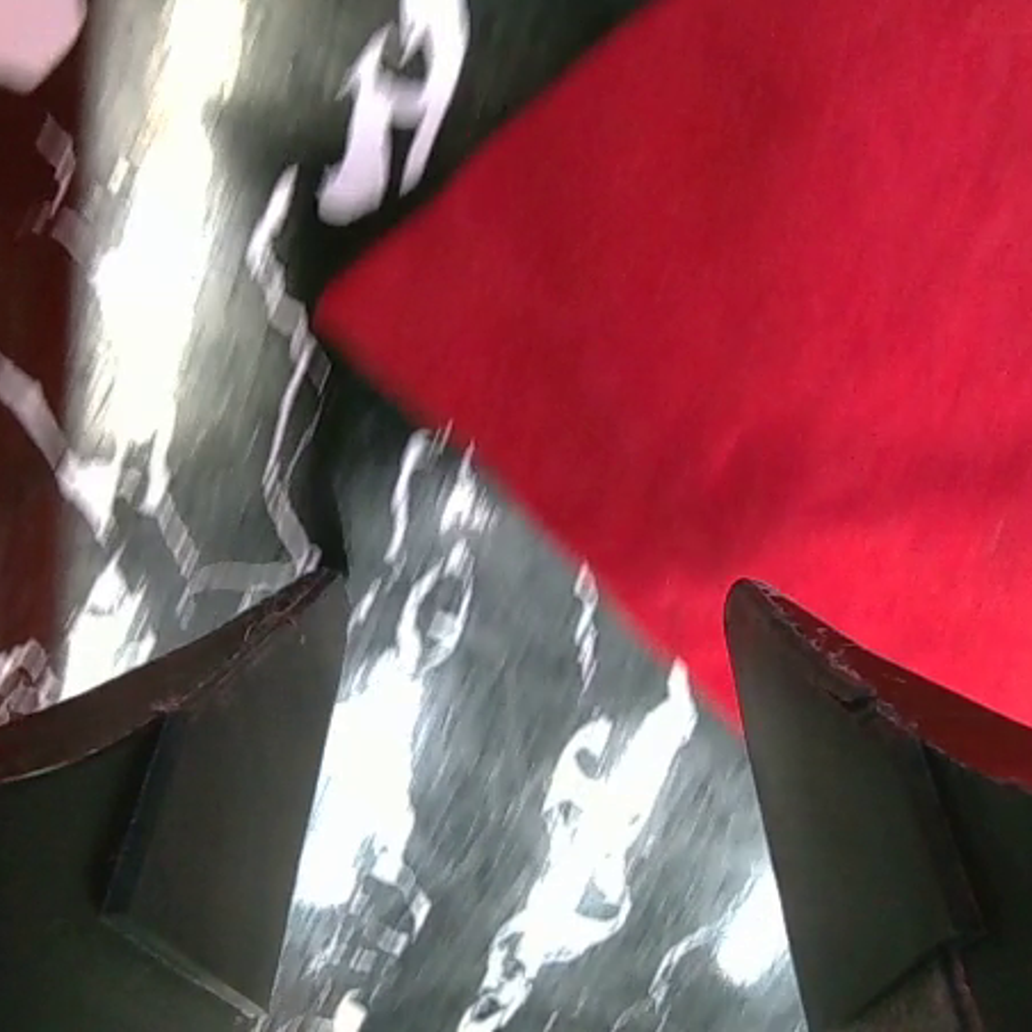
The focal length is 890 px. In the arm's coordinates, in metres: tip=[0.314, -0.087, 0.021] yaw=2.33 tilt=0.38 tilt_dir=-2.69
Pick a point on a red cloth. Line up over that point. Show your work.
Red cloth: pixel (855, 295)
Going straight down, the gripper lands at: (529, 572)
Gap right in the image ≈ 0.050 m
Gap up in the image ≈ 0.050 m
Image right, in the arm's axes = (cos(yaw), sin(yaw)) = (cos(2.33), sin(2.33)) = (-0.688, 0.725)
Image up, in the arm's axes = (-sin(yaw), cos(yaw)) = (-0.725, -0.688)
Move = gap right × image right + gap up × image up = 0.050 × (-0.688, 0.725) + 0.050 × (-0.725, -0.688) = (-0.071, 0.002) m
New position = tip + move = (0.314, -0.087) + (-0.071, 0.002) = (0.243, -0.085) m
Distance to move = √((-0.071)² + 0.002²) = 0.071 m
Lined up to begin with (within 0.02 m)? 0.071 ≥ 0.02, so no
